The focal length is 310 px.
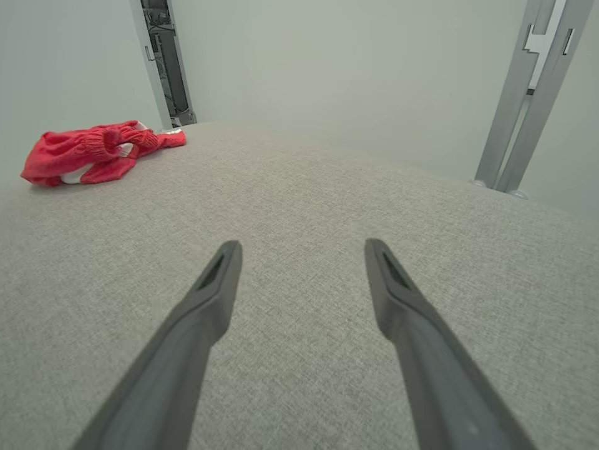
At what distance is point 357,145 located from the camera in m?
0.761

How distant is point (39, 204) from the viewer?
1.043ft

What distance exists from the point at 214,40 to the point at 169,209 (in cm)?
84.8

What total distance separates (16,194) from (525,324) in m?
0.509

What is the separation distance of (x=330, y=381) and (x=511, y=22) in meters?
0.601

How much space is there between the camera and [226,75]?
95.4 centimetres

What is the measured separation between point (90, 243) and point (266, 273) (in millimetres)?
160

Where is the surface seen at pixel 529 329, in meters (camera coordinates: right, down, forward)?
(0.127, 0.057, 0.170)

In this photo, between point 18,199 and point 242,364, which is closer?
point 242,364

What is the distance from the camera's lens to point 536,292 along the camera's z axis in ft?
0.631

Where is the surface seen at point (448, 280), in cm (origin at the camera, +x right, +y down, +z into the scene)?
(9.7, 3.6, 20.2)

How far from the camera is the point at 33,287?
219 millimetres

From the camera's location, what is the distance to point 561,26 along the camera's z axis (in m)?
0.439

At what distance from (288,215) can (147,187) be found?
0.170 m

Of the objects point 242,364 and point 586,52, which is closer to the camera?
point 242,364

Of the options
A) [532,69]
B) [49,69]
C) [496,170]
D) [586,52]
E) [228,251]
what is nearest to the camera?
[228,251]

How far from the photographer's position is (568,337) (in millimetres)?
165

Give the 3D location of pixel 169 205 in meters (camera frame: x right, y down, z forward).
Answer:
(-0.125, -0.018, 0.293)

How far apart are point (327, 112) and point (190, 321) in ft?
2.533

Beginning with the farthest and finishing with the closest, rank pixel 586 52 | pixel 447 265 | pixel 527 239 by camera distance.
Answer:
1. pixel 586 52
2. pixel 527 239
3. pixel 447 265

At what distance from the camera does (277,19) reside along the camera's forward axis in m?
0.746

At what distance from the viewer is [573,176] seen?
51.0 cm

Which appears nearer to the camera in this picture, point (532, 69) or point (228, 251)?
point (228, 251)
